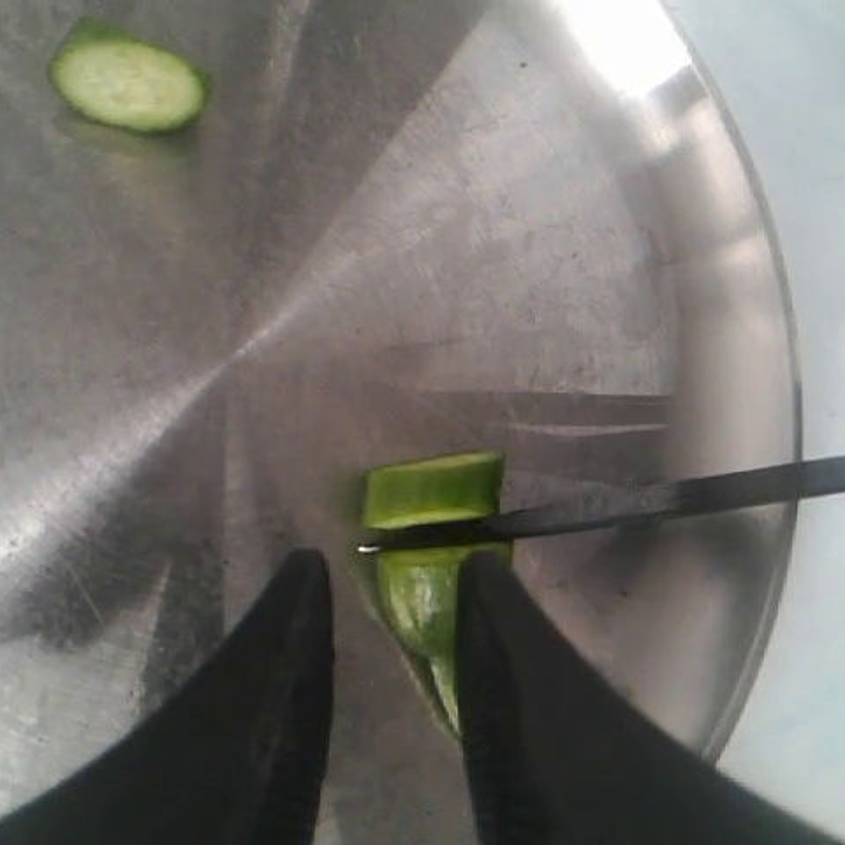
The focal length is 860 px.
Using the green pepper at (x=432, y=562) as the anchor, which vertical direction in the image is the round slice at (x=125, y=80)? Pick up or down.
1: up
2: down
1: up
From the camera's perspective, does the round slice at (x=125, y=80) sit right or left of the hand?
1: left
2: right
1: left
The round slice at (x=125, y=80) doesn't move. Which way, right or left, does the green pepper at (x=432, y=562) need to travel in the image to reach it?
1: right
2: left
2: left
